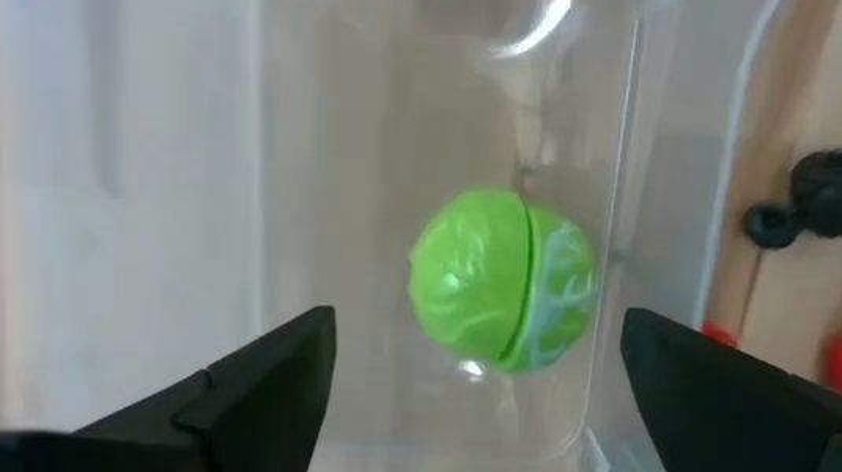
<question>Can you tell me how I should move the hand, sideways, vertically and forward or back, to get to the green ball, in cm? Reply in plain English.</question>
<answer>0.4 centimetres right, 0.4 centimetres up and 2.1 centimetres forward in the gripper frame.</answer>
